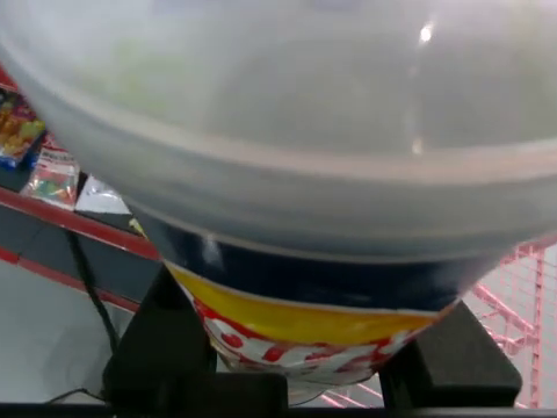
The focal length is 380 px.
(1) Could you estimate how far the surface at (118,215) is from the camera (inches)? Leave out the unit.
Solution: 29.6
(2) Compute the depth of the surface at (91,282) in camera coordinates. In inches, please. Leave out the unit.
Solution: 42.4
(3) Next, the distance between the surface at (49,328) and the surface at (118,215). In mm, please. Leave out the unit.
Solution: 598
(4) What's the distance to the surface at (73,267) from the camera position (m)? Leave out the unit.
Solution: 1.096
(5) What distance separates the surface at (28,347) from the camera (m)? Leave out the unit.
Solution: 1.066
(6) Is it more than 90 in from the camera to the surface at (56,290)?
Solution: No
